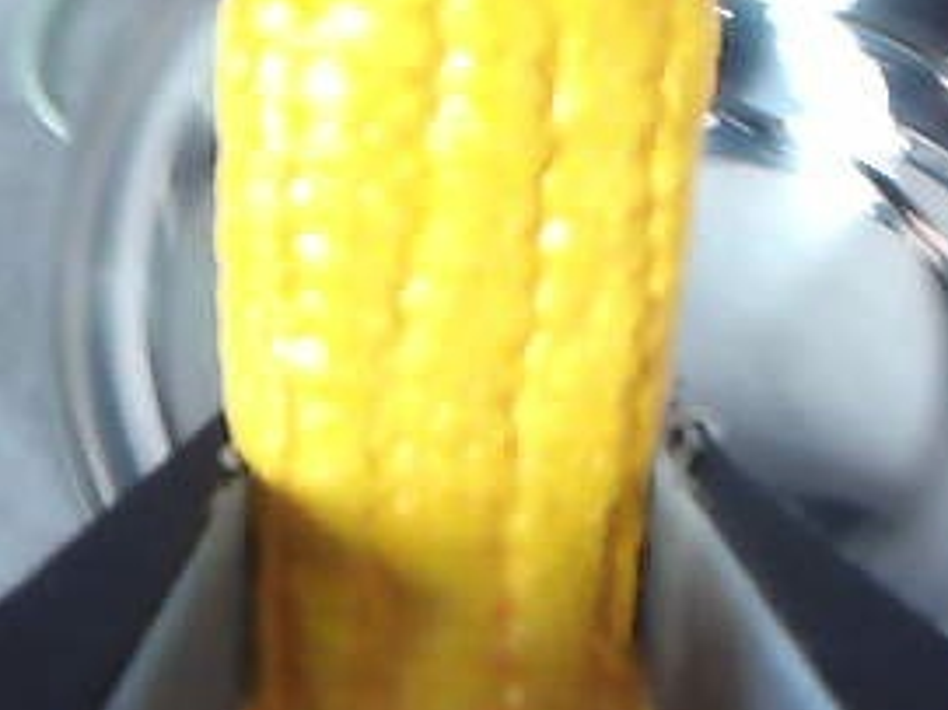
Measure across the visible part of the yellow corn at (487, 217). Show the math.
True span ≈ 3.3 cm
Edges: (220, 208), (685, 224)
Apparent span = √((685 − 220)² + (224 − 208)²) = 465 px
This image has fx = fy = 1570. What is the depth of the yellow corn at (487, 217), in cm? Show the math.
Depth = focal length × true span ÷ apparent span = 1570 × 3.3 ÷ 465 = 11.1 cm
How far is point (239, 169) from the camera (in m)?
0.112
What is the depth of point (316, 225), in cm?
10.9
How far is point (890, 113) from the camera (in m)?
0.380
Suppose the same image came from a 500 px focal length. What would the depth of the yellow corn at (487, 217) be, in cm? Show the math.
Depth = focal length × true span ÷ apparent span = 500 × 3.3 ÷ 465 = 3.5 cm
